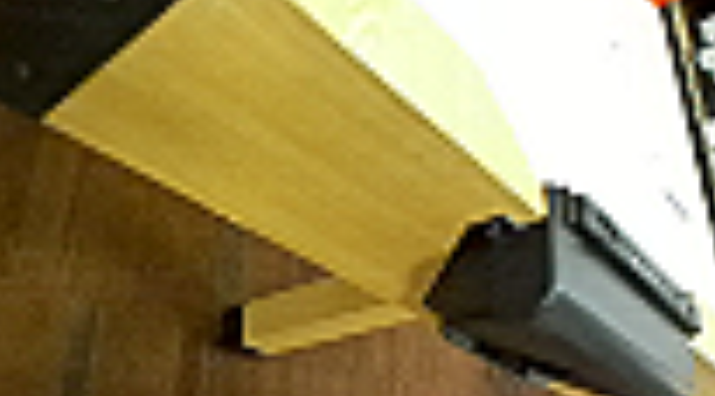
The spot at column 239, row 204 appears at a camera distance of 13.8 inches.
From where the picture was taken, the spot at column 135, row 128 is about 11.4 inches away.
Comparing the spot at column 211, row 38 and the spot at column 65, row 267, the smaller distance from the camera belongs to the spot at column 211, row 38.
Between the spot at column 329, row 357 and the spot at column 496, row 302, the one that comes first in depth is the spot at column 496, row 302.
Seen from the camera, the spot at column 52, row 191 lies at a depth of 37.9 inches.
